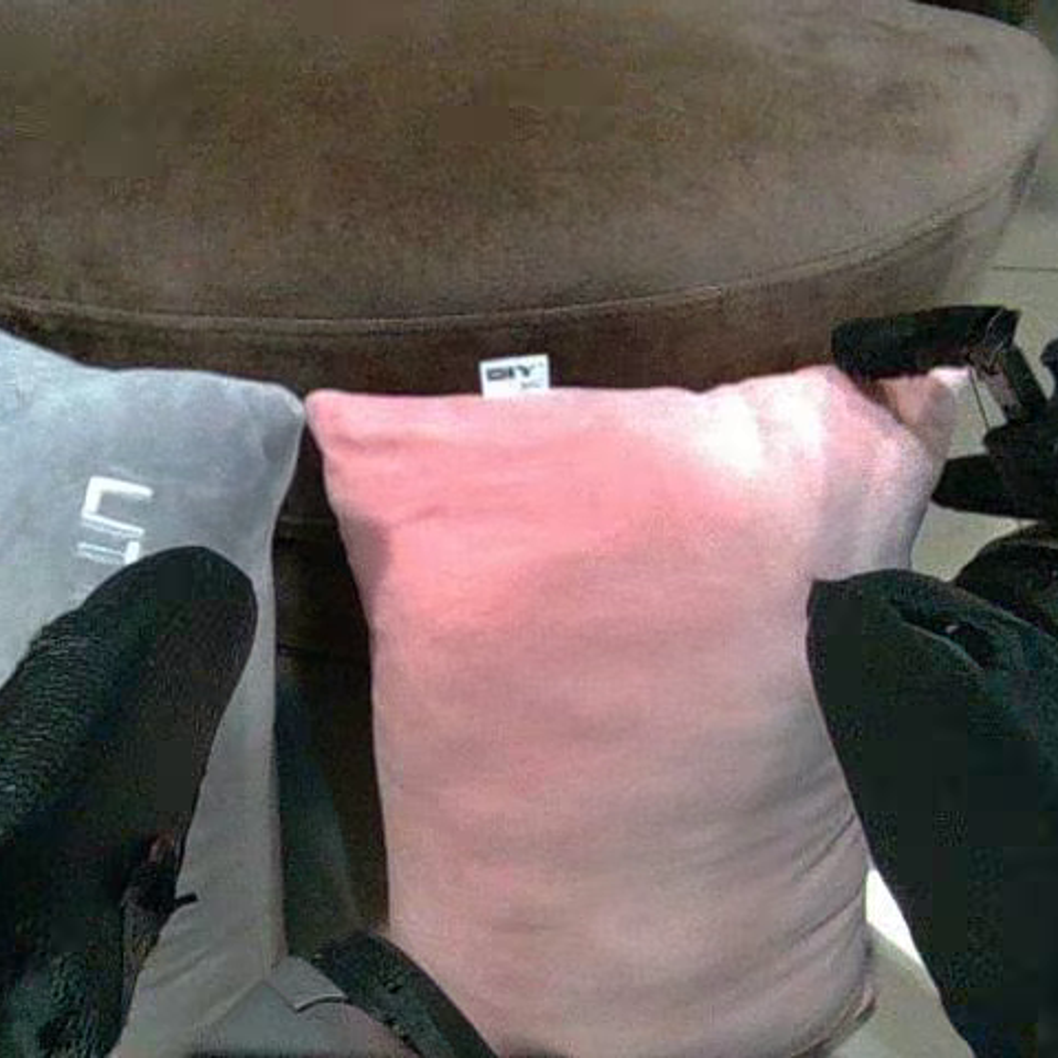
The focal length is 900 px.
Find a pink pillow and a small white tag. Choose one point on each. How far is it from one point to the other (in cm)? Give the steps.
Pink pillow: at (622, 832), depth ≈ 37.1 cm
Small white tag: at (514, 375), depth ≈ 38.4 cm
Offset across the image ≈ 19.5 cm
Depth offset = 38.4 − 37.1 = 1.3 cm
Total distance = √(offset across the image² + depth offset²) = √(19.5² + 1.3²) = 19.5 cm
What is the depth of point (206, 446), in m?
0.309
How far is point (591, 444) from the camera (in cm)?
35.2
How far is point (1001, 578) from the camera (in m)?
0.369
